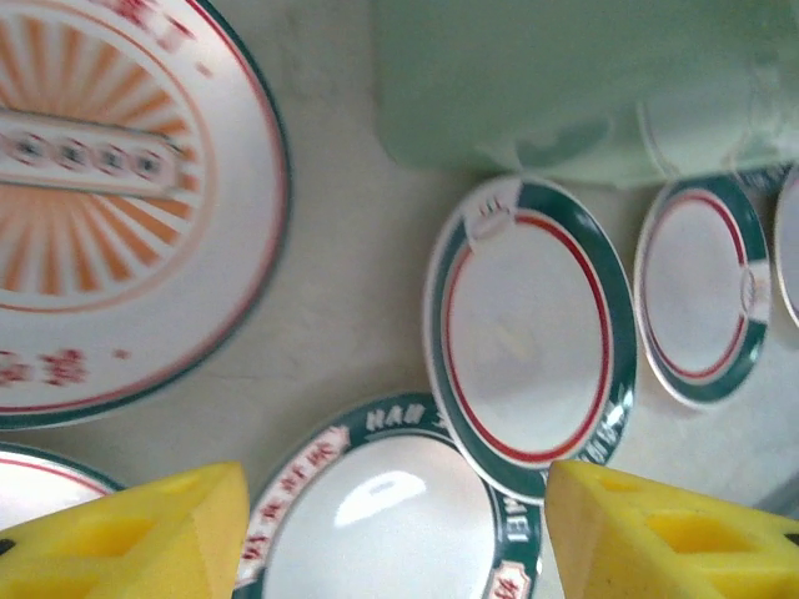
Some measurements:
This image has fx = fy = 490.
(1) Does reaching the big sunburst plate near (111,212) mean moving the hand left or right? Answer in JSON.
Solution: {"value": "left"}
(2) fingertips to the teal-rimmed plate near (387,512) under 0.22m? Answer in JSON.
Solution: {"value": true}
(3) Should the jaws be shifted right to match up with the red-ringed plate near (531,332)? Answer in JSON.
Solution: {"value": true}
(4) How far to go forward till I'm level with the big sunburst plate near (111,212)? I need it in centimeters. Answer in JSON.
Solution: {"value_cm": 11.7}
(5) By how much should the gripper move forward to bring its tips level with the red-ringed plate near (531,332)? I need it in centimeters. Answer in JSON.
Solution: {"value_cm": 19.0}
